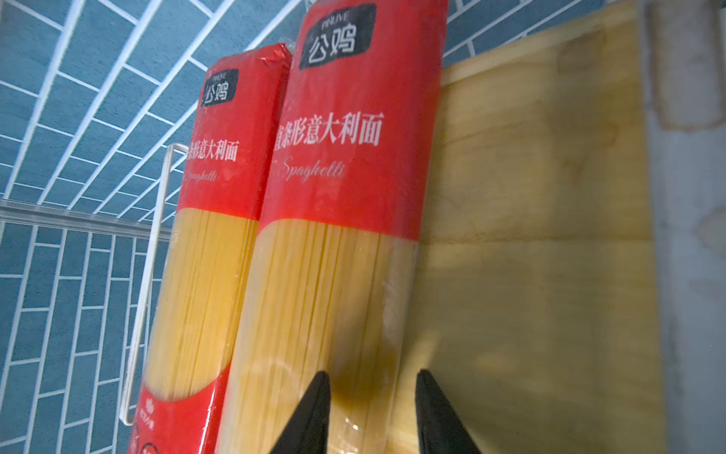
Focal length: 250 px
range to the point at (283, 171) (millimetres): 118
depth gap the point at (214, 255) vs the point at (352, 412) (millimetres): 59
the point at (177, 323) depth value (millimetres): 160
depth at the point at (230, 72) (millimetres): 170
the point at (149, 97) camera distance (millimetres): 340
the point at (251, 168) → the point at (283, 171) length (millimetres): 51
